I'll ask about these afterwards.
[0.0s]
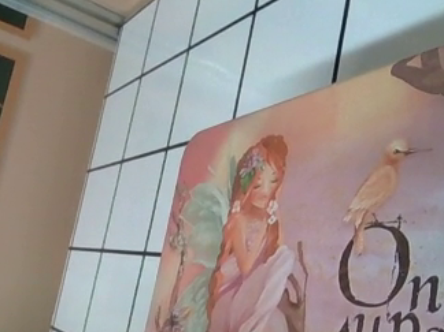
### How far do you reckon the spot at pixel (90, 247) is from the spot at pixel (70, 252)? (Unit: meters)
0.061 m

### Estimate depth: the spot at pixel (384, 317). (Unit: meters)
0.165 m

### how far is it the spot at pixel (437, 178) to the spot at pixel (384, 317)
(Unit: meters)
0.043 m

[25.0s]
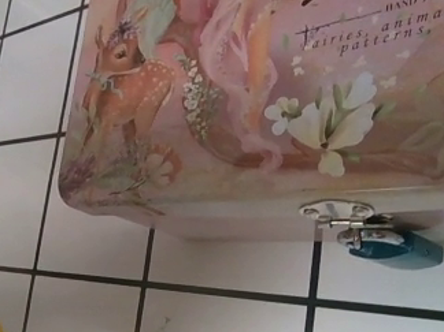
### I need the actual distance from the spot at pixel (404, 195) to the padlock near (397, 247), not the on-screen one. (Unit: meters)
0.047 m

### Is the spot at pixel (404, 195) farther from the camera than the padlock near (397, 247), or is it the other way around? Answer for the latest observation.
The padlock near (397, 247)

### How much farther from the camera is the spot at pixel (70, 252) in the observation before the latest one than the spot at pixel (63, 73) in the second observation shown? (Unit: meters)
0.242 m

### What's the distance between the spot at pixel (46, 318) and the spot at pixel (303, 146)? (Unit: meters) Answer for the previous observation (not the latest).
0.573 m

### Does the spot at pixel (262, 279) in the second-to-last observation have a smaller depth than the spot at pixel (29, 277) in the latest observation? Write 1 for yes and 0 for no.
1

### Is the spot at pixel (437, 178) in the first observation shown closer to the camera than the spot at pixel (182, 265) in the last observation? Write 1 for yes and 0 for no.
1

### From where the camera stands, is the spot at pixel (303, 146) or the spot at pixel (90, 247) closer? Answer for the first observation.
The spot at pixel (303, 146)

